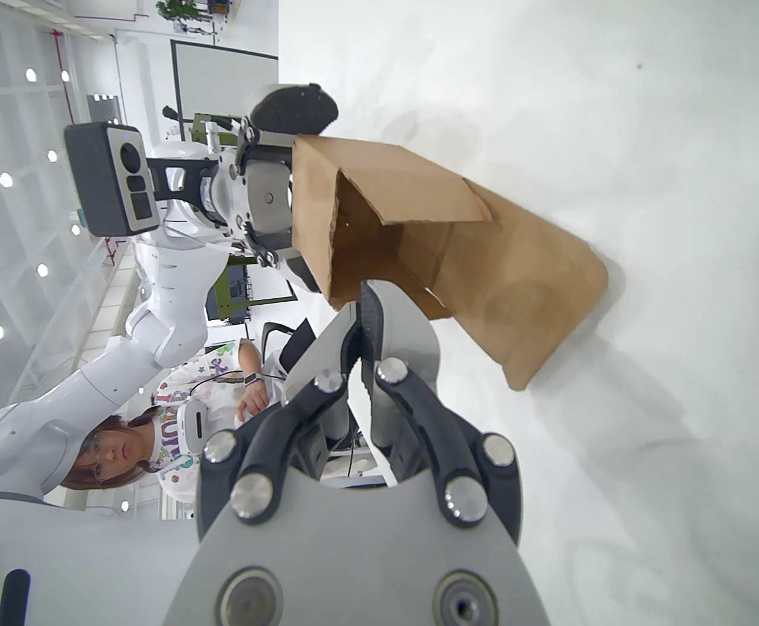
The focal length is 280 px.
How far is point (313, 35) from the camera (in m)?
0.32
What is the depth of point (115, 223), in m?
0.16
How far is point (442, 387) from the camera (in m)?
0.22
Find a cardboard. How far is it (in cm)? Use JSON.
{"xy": [417, 248], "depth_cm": 20.4}
